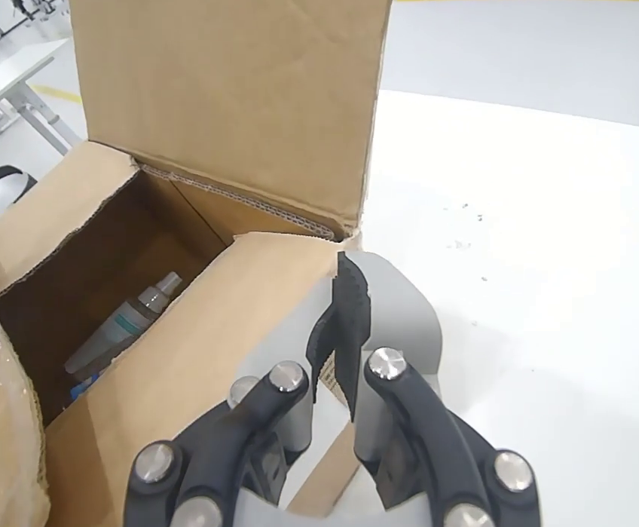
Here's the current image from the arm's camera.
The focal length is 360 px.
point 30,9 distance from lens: 517.0 centimeters
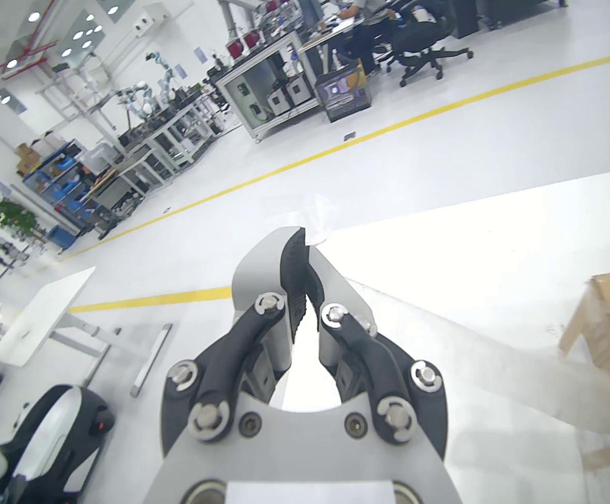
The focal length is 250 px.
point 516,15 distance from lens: 223.3 centimeters
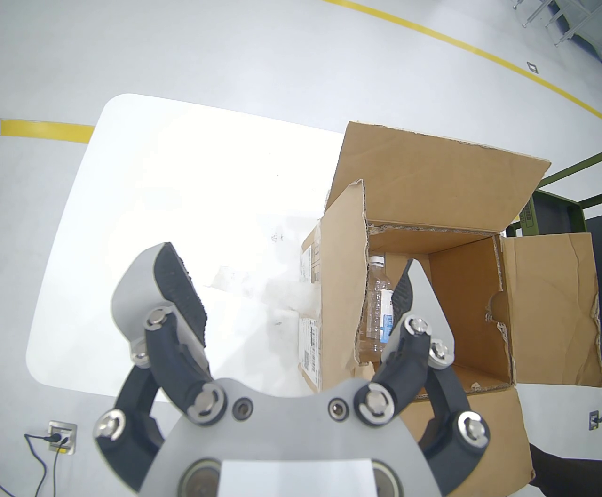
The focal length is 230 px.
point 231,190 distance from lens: 46.1 centimeters
